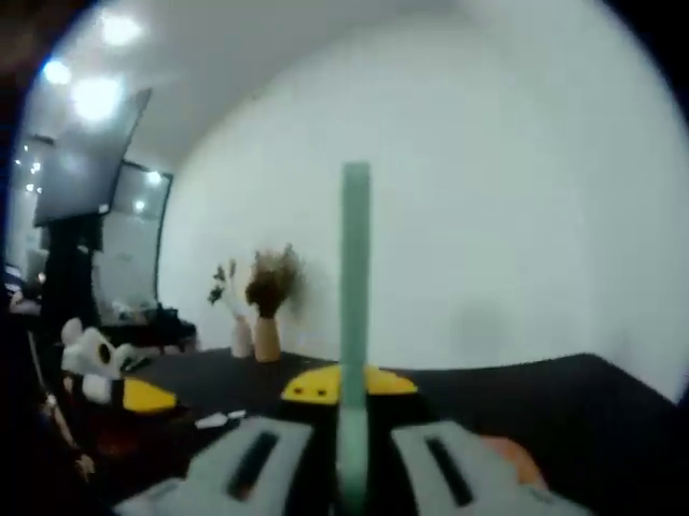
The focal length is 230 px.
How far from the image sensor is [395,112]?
2.104 feet

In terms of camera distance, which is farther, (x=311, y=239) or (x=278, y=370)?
(x=311, y=239)

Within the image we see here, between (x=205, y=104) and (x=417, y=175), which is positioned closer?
(x=417, y=175)

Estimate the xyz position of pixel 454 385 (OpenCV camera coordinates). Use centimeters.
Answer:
(21.4, 26.6, 39.0)

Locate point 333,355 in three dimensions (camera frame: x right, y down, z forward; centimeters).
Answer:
(-6.3, 29.8, 65.7)

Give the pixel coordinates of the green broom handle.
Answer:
(355, 281)

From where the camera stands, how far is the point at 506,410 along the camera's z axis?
0.241 m

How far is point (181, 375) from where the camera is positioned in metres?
0.390

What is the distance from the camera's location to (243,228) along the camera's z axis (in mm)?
950

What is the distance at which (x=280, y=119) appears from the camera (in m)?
0.941

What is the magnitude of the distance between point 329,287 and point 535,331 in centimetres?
59.7

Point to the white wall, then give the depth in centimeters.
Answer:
(484,194), 49.5 centimeters

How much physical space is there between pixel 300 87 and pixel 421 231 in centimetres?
101.0

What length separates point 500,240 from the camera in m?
0.469

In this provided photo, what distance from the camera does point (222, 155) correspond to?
1218 millimetres

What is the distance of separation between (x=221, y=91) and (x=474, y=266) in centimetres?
195.6

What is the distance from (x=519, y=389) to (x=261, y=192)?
3.611 ft

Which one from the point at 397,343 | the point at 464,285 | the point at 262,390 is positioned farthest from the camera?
the point at 397,343

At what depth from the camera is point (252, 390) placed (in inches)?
15.52
